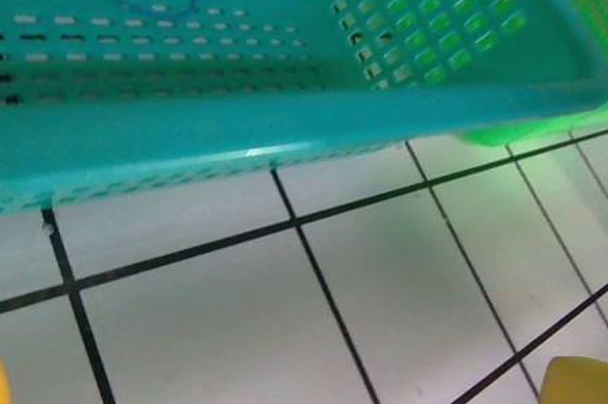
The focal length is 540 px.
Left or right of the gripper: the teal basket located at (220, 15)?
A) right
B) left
B
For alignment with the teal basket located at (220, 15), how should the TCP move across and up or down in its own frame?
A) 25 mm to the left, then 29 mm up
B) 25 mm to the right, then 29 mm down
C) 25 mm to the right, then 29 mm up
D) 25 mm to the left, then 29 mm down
A
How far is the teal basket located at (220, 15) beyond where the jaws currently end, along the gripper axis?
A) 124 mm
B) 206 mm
B
